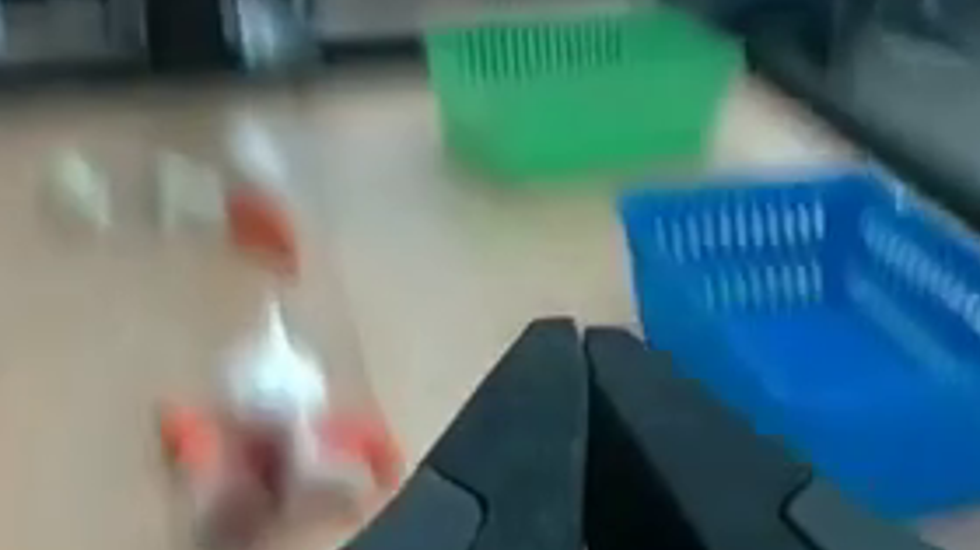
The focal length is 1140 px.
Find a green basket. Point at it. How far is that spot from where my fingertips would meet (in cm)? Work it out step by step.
Where the fingertips would meet: pixel (586, 366), depth ≈ 10.9 cm
Green basket: pixel (582, 96), depth ≈ 57.8 cm
Forward = object depth - fingertip depth = 57.8 - 10.9 = 46.9 cm
Right of the fingertips ≈ 4.3 cm
Down from the fingertips ≈ -5.7 cm
Distance = sqrt(forward^2 + right^2 + down^2) = sqrt(46.9^2 + 4.3^2 + (-5.7)^2) = 47.4 cm
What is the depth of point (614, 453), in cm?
8.4
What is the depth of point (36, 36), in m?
0.773
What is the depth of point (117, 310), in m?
0.485
